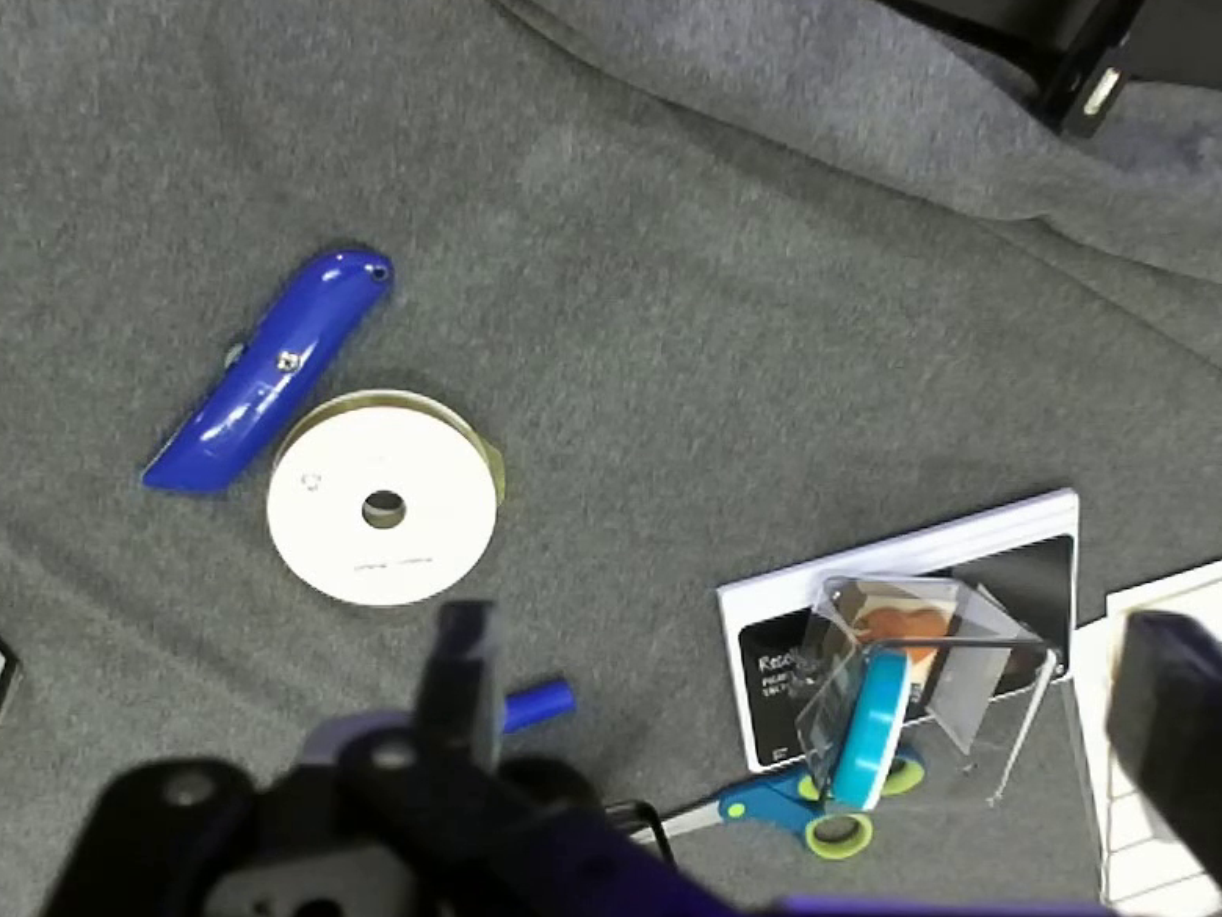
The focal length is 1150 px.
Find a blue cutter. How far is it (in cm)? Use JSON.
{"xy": [276, 372], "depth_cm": 48.5}
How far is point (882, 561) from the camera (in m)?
0.610
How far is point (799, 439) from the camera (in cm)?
57.1
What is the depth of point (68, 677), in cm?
55.1
